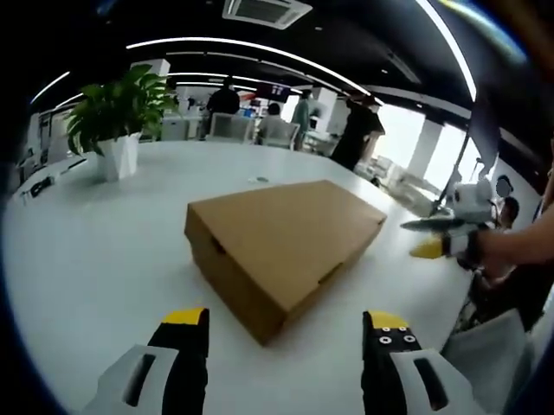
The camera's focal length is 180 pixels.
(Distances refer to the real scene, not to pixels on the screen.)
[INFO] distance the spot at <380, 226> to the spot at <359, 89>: 519.4 centimetres
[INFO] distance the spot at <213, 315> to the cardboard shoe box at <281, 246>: 11.5 centimetres
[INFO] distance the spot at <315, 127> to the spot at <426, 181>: 292.2 centimetres
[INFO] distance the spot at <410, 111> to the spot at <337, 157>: 341.5 centimetres
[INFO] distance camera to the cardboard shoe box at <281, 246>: 16.6 centimetres
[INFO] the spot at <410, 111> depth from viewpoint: 324.0 centimetres
